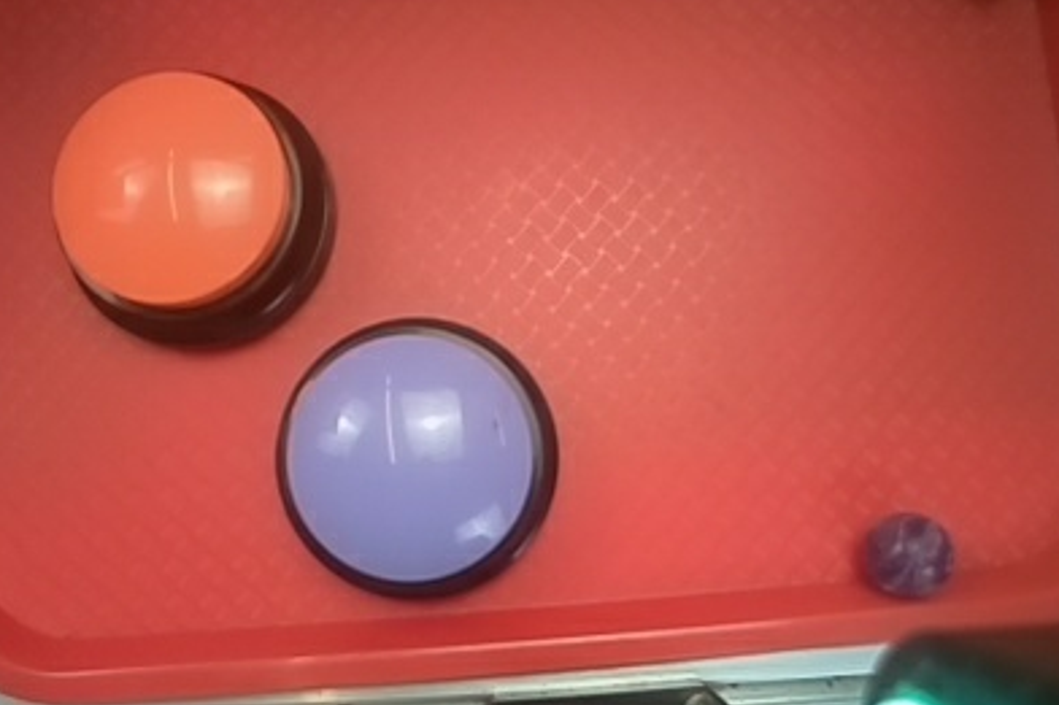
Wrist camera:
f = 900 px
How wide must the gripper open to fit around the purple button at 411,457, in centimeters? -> 8.1 centimeters
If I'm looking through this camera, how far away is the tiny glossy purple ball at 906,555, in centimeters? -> 26.7 centimeters
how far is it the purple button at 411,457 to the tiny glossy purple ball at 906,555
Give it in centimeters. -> 15.1 centimeters
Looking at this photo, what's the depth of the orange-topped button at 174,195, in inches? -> 10.1 inches
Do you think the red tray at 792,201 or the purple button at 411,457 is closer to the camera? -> the purple button
